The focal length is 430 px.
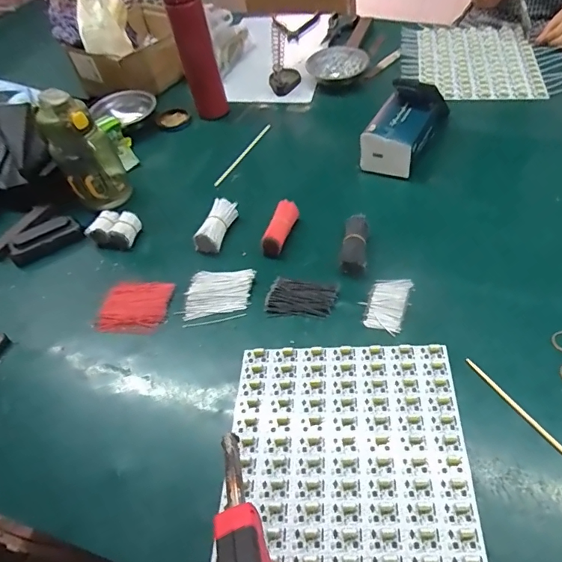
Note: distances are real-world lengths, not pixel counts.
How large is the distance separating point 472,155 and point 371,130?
0.193 metres

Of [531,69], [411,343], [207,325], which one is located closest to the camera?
[411,343]

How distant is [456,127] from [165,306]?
60.0cm

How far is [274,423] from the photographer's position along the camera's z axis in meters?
0.454

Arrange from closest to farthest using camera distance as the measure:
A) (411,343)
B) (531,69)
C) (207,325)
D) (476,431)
(476,431) < (411,343) < (207,325) < (531,69)

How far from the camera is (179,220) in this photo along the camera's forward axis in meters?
0.709

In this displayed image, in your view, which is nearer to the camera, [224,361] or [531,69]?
[224,361]

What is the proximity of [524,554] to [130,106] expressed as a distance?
97.7 centimetres

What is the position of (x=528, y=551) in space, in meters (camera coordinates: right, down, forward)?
(0.223, 0.243, 0.340)

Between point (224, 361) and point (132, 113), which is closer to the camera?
point (224, 361)

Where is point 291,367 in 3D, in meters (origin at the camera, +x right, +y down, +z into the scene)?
(0.014, 0.104, 0.501)

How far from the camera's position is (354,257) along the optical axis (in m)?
0.572

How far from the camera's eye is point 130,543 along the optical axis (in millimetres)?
390

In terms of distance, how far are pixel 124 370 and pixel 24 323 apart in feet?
0.546

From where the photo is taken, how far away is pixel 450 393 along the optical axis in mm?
448

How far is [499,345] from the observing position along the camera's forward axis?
18.66 inches

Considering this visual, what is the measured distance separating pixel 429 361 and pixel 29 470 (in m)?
0.450

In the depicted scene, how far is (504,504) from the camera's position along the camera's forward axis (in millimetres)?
369

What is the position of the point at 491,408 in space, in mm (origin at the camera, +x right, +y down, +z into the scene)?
(228, 139, 430)

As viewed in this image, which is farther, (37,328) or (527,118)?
(527,118)

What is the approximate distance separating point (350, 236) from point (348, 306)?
0.106m

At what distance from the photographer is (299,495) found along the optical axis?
397 mm

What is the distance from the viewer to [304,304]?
22.12 inches
